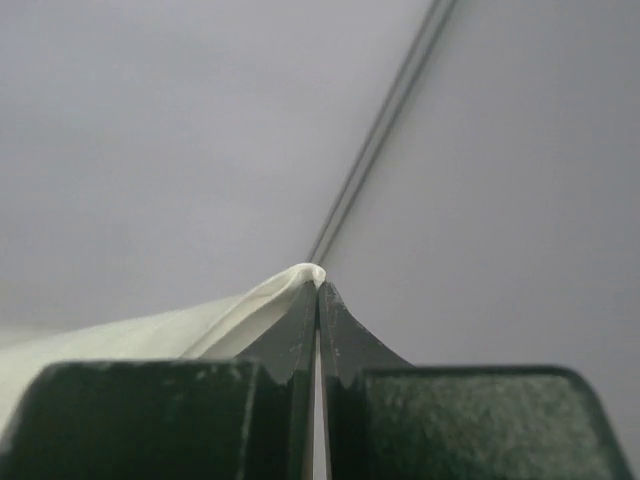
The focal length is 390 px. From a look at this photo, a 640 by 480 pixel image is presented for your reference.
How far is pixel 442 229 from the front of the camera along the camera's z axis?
0.48 m

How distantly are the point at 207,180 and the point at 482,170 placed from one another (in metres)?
0.40

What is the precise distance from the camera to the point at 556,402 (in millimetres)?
31

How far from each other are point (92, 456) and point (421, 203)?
529 millimetres

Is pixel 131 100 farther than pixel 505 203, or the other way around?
pixel 131 100

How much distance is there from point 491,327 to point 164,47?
1.681ft

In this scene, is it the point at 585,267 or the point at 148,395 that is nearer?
the point at 148,395

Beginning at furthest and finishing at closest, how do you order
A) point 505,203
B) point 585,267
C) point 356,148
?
point 356,148, point 505,203, point 585,267

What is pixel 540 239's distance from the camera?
0.36 metres

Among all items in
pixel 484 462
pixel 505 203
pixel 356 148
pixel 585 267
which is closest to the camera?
pixel 484 462

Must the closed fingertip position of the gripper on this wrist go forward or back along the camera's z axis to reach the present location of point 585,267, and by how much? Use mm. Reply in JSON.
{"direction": "forward", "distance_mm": 174}

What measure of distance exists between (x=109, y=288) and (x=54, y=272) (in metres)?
0.09

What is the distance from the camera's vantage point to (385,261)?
57.5 cm

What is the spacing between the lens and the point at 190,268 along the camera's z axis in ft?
2.31

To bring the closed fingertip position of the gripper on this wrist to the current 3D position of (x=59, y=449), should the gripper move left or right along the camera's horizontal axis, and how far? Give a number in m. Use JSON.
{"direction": "left", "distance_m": 0.018}

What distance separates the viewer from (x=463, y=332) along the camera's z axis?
1.392ft

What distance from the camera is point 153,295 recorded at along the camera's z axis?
2.366 ft

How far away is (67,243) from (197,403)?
703 mm

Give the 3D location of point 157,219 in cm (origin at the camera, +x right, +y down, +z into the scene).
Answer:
(-26.5, -4.2, 63.0)

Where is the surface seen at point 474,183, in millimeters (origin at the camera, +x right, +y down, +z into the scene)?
(178, -72, 451)

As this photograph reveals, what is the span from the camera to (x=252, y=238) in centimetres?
70.3

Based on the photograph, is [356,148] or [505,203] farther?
[356,148]

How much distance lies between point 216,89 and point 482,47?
35.2cm

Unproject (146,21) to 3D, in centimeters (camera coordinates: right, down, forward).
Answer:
(-21.4, -27.5, 47.4)

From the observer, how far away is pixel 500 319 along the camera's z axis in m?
0.39

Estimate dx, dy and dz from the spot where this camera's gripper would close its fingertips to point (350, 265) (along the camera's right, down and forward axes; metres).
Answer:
(0.051, 0.017, 0.514)

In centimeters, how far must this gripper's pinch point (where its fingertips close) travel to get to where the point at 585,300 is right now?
27.8
